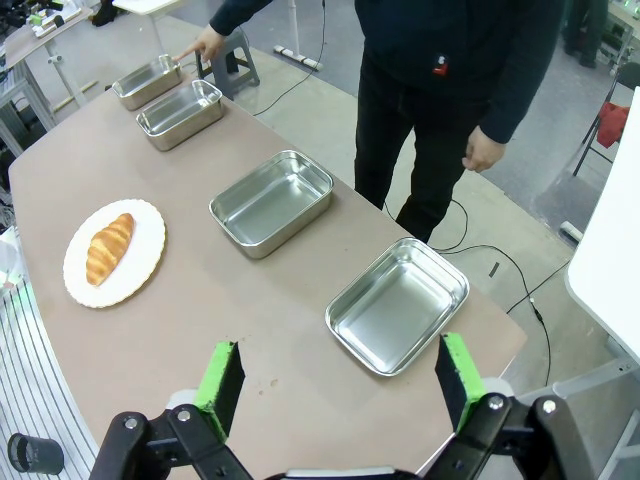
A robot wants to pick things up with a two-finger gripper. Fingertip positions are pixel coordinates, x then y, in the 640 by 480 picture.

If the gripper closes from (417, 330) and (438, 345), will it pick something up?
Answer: Yes

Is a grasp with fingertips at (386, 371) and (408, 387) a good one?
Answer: No

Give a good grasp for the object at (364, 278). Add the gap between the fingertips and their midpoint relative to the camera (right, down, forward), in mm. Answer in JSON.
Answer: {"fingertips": [[427, 324], [442, 338]], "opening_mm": 30, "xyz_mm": [160, 118, 481]}

